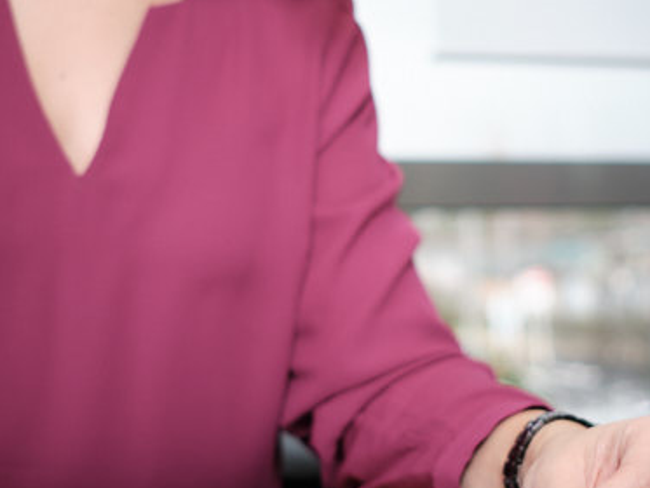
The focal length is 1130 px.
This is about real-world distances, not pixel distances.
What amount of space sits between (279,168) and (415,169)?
1075 millimetres

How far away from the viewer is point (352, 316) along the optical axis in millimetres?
1032

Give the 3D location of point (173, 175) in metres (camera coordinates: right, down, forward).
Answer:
(-0.13, -0.06, 1.01)

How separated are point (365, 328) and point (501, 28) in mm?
1176

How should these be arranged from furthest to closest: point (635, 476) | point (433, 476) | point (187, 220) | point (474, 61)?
point (474, 61)
point (187, 220)
point (433, 476)
point (635, 476)

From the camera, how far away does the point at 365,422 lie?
0.96 m

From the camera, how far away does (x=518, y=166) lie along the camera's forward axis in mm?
2205

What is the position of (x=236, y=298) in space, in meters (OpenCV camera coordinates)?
(-0.08, 0.05, 1.03)

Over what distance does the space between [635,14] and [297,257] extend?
1.35m

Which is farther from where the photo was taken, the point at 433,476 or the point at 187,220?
the point at 187,220

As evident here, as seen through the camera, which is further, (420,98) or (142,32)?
(420,98)

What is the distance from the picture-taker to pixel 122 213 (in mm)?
972

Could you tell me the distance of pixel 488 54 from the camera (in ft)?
6.68

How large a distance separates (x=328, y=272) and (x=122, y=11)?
1.04 ft

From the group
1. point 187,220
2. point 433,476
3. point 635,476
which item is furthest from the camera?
point 187,220

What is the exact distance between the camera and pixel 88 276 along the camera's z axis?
96 cm

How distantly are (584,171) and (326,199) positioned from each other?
4.19 ft

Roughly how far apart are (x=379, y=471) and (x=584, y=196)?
146 centimetres

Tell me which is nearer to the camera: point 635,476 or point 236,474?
point 635,476

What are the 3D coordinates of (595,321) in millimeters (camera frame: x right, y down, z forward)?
(584, 166, 2428)

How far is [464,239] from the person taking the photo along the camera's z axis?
7.47 feet

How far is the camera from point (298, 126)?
110 cm

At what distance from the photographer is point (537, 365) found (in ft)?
7.88
